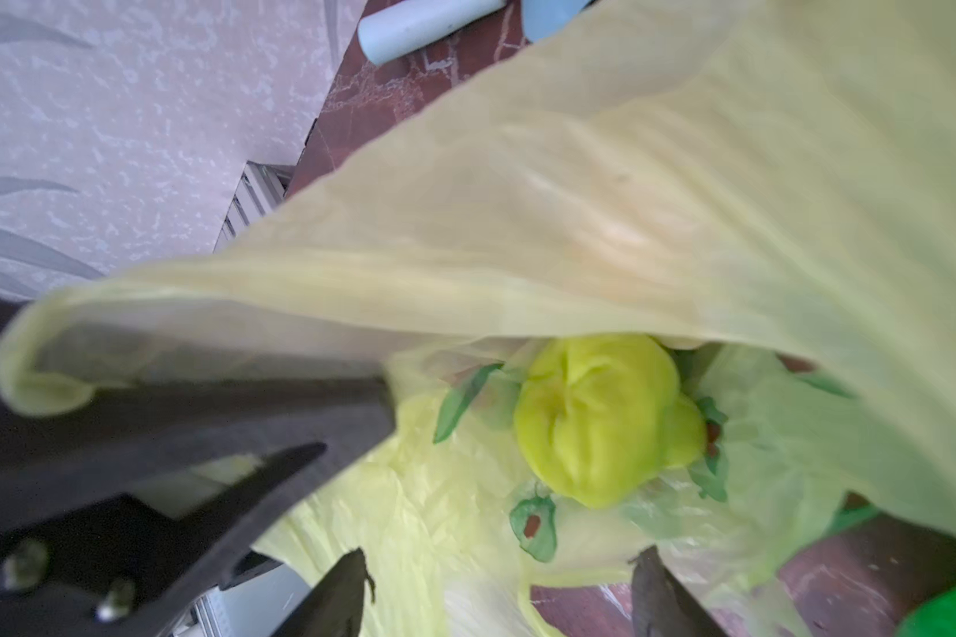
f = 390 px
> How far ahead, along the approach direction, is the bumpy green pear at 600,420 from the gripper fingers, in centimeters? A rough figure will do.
5 cm
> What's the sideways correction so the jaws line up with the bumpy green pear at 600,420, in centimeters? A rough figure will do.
Right by 3 cm
